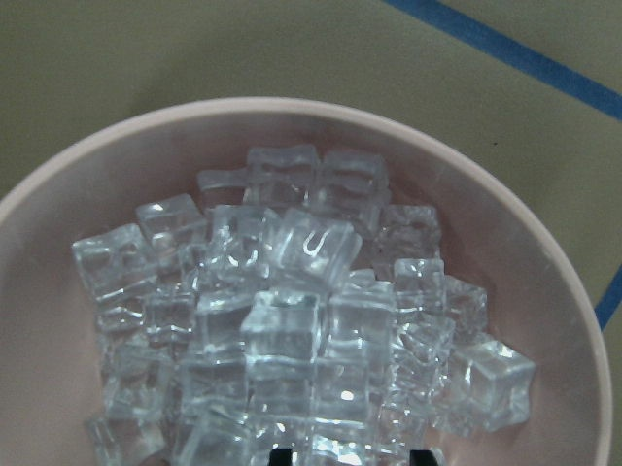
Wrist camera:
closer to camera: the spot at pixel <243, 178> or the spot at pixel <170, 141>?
The spot at pixel <170, 141>
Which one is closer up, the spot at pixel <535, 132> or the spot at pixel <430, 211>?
The spot at pixel <430, 211>
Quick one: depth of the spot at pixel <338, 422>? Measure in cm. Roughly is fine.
17cm
